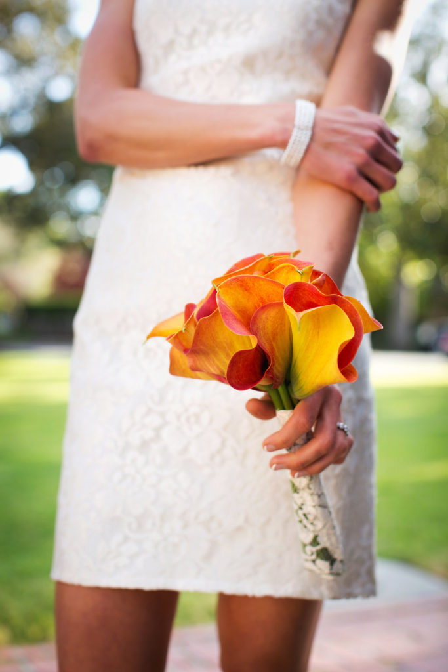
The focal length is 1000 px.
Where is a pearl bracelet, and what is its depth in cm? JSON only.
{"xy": [300, 134], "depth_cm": 113.8}
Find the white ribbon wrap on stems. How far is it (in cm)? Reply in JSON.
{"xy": [314, 518], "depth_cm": 101.7}
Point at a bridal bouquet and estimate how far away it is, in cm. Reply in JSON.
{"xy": [277, 358], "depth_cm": 92.5}
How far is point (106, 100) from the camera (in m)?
1.21
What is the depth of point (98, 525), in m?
1.16
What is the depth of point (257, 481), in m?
1.18
